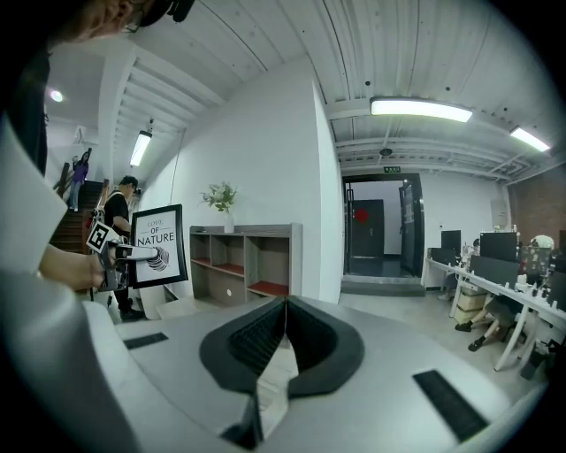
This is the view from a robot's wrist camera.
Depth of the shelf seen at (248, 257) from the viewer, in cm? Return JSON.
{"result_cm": 66}
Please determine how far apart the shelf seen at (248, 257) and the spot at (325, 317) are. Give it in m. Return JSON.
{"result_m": 0.64}
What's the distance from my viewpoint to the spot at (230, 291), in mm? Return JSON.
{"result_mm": 894}
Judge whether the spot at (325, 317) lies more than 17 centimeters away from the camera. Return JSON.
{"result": false}
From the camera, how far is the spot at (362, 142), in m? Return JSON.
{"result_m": 1.71}
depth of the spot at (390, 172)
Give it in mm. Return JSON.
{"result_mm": 2003}
